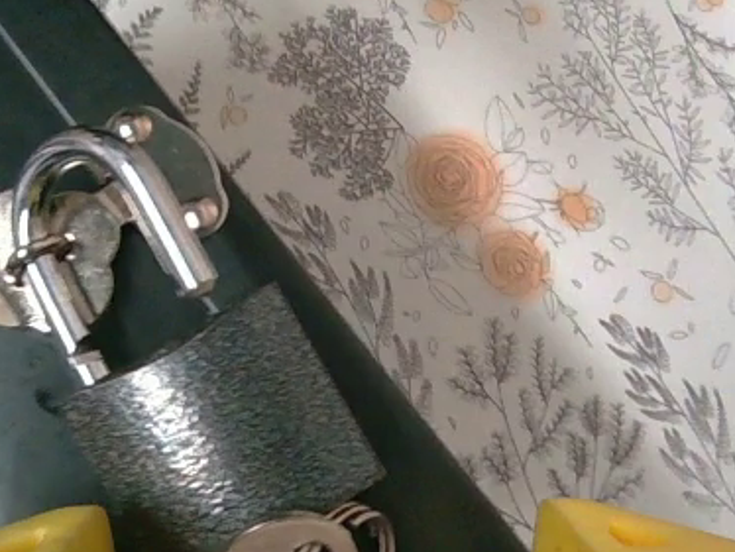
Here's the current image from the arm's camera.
- If you swept your gaze across the photo from one side edge to the other, which edge, right or left, should you start from to reach the grey padlock at (217,435) as early as possible?
= left
- Taking min over x of the image's centre point and the grey padlock at (217,435), which would be picked, the centre or the object?
= the object
